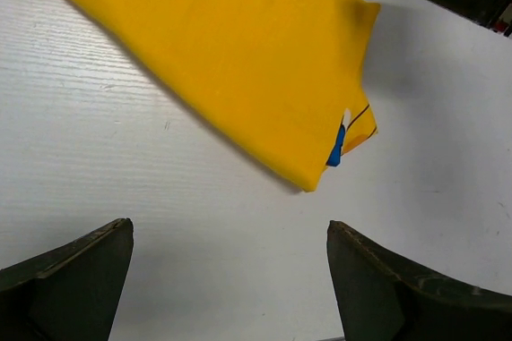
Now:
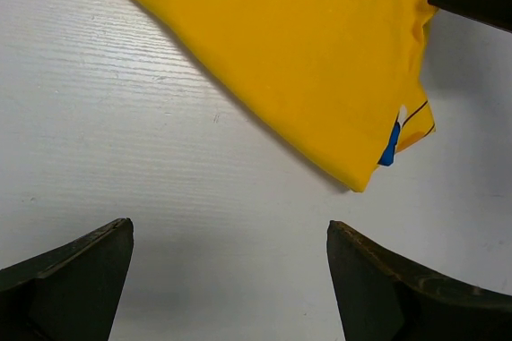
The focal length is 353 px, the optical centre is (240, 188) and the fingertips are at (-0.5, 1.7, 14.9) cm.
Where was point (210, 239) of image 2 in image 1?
[167, 245]
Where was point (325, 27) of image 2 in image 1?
[271, 34]
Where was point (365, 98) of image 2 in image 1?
[311, 102]
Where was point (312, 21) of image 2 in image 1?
[258, 29]
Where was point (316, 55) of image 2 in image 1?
[263, 62]
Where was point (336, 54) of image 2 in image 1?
[282, 60]
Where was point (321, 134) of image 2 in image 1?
[271, 138]
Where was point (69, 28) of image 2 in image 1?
[9, 35]
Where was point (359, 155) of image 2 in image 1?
[308, 157]
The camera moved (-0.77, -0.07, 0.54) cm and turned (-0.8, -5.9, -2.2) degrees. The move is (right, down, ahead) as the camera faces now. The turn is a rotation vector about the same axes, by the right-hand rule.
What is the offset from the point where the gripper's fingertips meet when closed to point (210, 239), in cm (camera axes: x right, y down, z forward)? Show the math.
In image 1: (167, 245)
Lens distortion: small
Without the rotation = (167, 245) rotated by (0.8, 5.9, 2.2) degrees = (202, 237)
Shift in x = 202 - 210 = -8 px, too small to triangulate
Depth by eye: about 28.4 cm
Right of the camera = (x - centre x) * depth / focal length = (210 - 240) * 28.4 / 353 = -2.4 cm
Down from the camera = (y - centre y) * depth / focal length = (239 - 188) * 28.4 / 353 = 4.1 cm
Offset = (right, down, depth) - fingertips = (-2.4, 4.1, 28.4) - (-0.5, 1.7, 14.9) = (-1.9, 2.4, 13.5) cm
Would the fingertips close on that exact spot? no
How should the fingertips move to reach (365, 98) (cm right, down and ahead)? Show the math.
In image 1: (311, 102)
Lens distortion: small, but there's too little parallax to triangulate reliably
Depth by eye: about 27.3 cm
Right of the camera = (x - centre x) * depth / focal length = (365 - 240) * 27.3 / 353 = 9.7 cm
Down from the camera = (y - centre y) * depth / focal length = (98 - 188) * 27.3 / 353 = -7.0 cm
Offset = (right, down, depth) - fingertips = (9.7, -7.0, 27.3) - (-0.5, 1.7, 14.9) = (10.2, -8.7, 12.4) cm
Would the fingertips close on that exact spot? no
